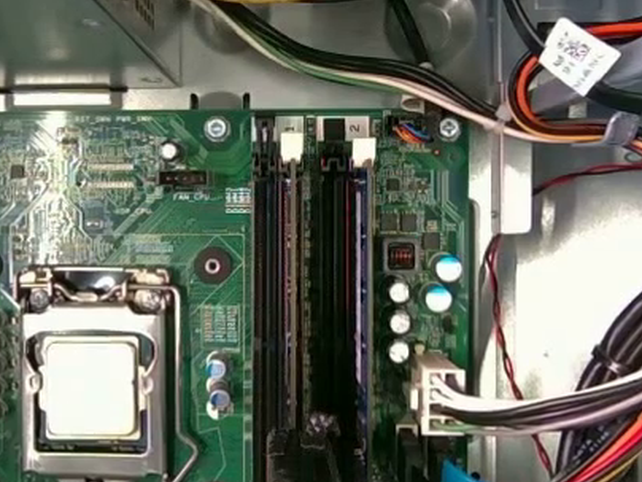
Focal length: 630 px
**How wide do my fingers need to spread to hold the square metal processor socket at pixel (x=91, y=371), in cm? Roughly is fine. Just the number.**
3

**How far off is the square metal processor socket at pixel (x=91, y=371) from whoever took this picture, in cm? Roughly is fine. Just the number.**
20

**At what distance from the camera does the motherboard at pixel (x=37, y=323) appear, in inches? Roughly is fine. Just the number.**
8

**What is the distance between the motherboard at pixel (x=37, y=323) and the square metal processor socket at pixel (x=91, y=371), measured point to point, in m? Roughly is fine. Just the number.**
0.02

